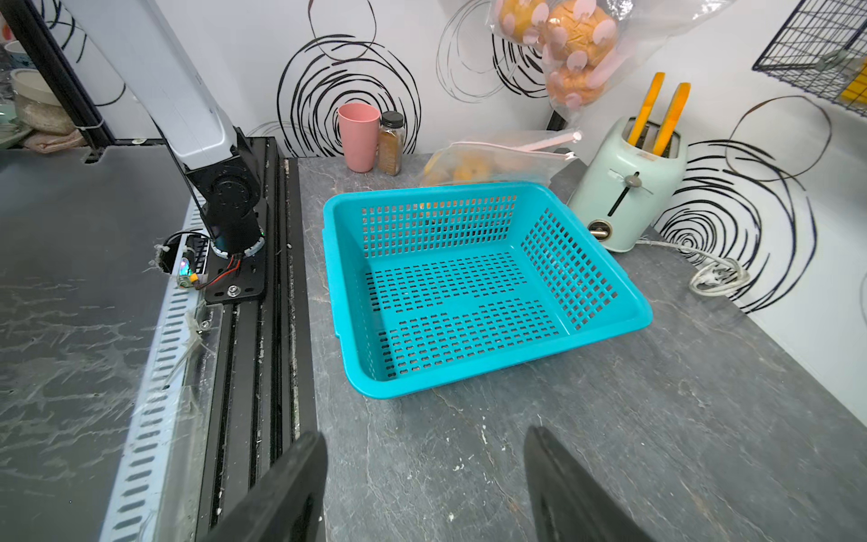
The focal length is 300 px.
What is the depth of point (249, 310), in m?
0.40
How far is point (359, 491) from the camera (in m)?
0.29
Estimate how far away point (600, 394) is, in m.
0.39
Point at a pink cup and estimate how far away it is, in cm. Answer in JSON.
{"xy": [359, 115], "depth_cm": 59.8}
